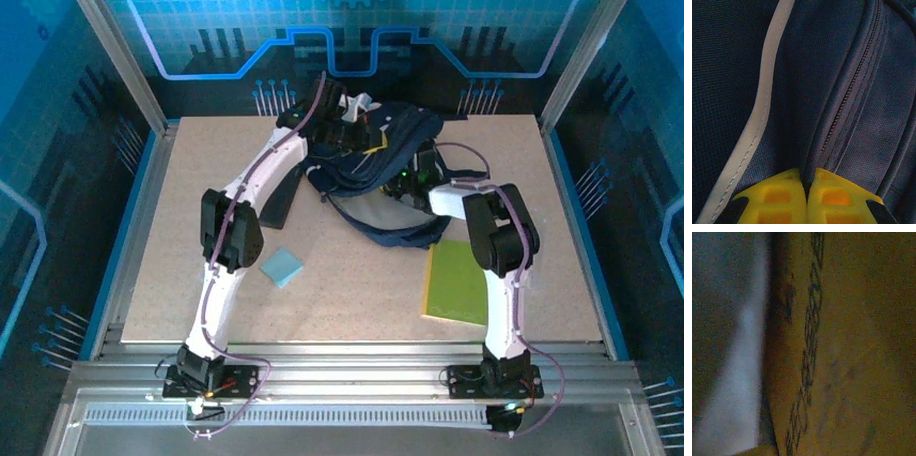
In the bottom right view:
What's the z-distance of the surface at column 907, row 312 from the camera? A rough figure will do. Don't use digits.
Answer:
Five centimetres.
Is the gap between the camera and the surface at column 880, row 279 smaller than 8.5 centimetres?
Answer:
Yes.
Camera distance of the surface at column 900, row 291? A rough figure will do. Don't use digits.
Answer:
Five centimetres.
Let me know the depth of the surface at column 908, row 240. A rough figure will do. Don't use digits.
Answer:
Five centimetres.
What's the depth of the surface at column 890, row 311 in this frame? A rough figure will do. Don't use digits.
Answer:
Six centimetres.
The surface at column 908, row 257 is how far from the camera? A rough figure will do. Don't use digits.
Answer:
Five centimetres.
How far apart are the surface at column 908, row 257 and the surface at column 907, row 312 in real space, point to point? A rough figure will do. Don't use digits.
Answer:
One centimetre.
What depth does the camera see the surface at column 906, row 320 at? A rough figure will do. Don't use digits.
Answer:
Five centimetres.
